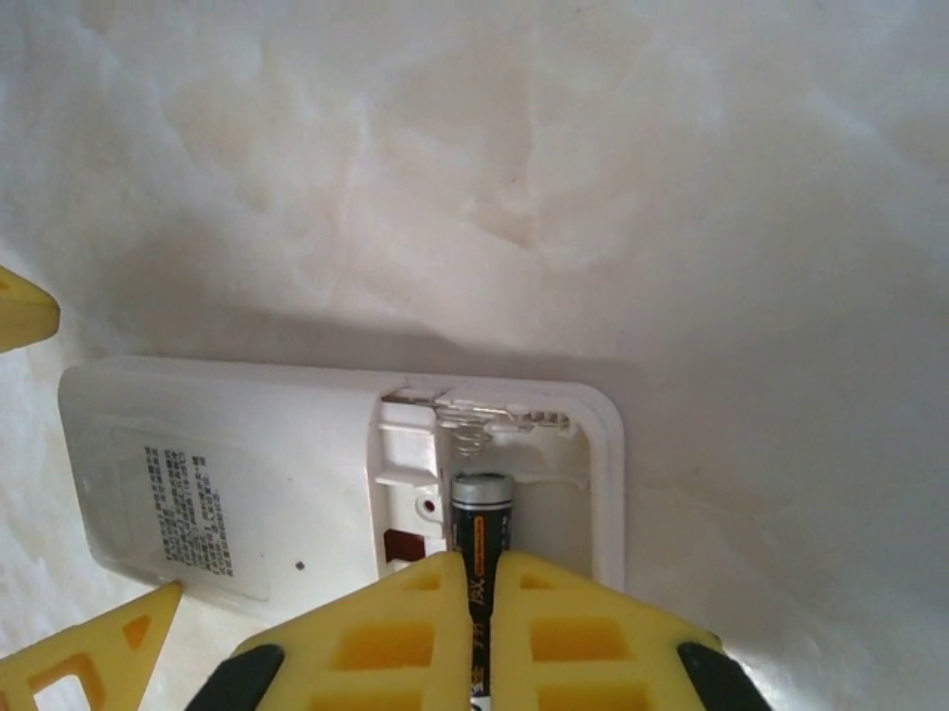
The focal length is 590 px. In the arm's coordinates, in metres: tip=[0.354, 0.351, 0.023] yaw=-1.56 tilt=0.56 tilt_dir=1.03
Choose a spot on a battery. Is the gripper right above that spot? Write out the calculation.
Battery: at (481, 513)
Where the gripper would land: (509, 550)
Error right in the image: about -0.001 m
Error up in the image: about 0.011 m
Image right, in the arm's axes = (cos(yaw), sin(yaw)) = (cos(-1.56), sin(-1.56)) = (0.011, -1.000)
Image up, in the arm's axes = (-sin(yaw), cos(yaw)) = (1.000, 0.011)
Move = error right * image right + error up * image up = -0.001 * (0.011, -1.000) + 0.011 * (1.000, 0.011) = (0.011, 0.001) m
Target = tip + move = (0.354, 0.351) + (0.011, 0.001) = (0.365, 0.352) m
Length of the move = sqrt(0.011^2 + 0.001^2) = 0.011 m
Lined up (within 0.02 m)? 0.011 < 0.02, so yes
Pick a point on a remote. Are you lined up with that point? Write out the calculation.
Remote: at (224, 461)
Where the gripper would land: (509, 550)
Error right in the image: about -0.050 m
Error up in the image: about 0.015 m
Image right, in the arm's axes = (cos(yaw), sin(yaw)) = (cos(-1.56), sin(-1.56)) = (0.011, -1.000)
Image up, in the arm's axes = (-sin(yaw), cos(yaw)) = (1.000, 0.011)
Move = error right * image right + error up * image up = -0.050 * (0.011, -1.000) + 0.015 * (1.000, 0.011) = (0.014, 0.050) m
Target = tip + move = (0.354, 0.351) + (0.014, 0.050) = (0.368, 0.401) m
Length of the move = sqrt(0.014^2 + 0.050^2) = 0.052 m
Lined up (within 0.02 m)? 0.052 >= 0.02, so no
